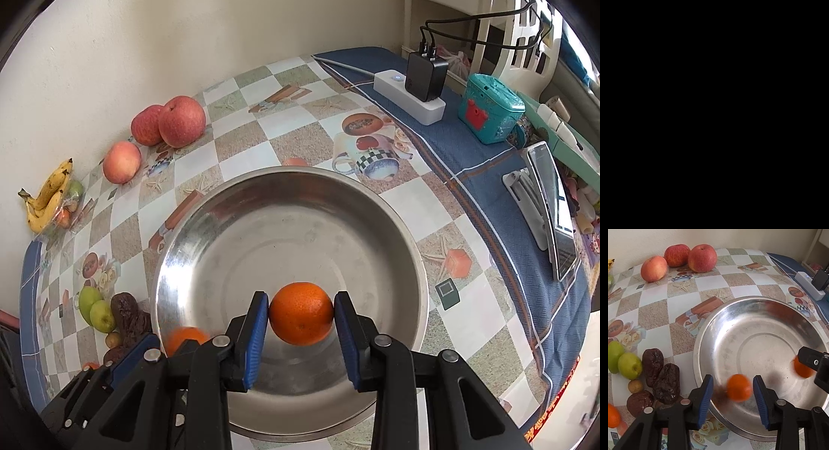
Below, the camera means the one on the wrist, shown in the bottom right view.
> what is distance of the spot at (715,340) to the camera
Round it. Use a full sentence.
Along the camera's viewing axis, the spot at (715,340) is 0.19 m out.
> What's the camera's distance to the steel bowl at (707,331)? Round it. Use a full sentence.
In this image, the depth of the steel bowl at (707,331) is roughly 0.18 m.
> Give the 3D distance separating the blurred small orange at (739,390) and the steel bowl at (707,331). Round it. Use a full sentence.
The Euclidean distance from the blurred small orange at (739,390) to the steel bowl at (707,331) measures 0.09 m.
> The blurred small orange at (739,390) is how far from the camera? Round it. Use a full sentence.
The camera sees the blurred small orange at (739,390) at a depth of 0.14 m.
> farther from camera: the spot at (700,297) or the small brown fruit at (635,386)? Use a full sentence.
Given the spot at (700,297) and the small brown fruit at (635,386), the farther one from the lens is the spot at (700,297).
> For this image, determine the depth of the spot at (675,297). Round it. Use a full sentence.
Seen from the camera, the spot at (675,297) lies at a depth of 0.24 m.
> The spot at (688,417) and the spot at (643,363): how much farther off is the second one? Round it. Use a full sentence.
The spot at (643,363) is farther from the camera than the spot at (688,417) by 0.09 m.
